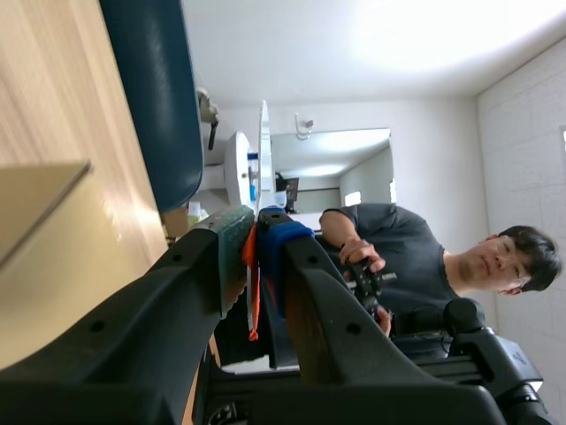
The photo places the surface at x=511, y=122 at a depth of 2.17 m.
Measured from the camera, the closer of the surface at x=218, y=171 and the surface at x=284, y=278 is the surface at x=284, y=278.
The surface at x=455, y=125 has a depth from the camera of 2.51 m.
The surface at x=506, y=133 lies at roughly 2.23 m from the camera.
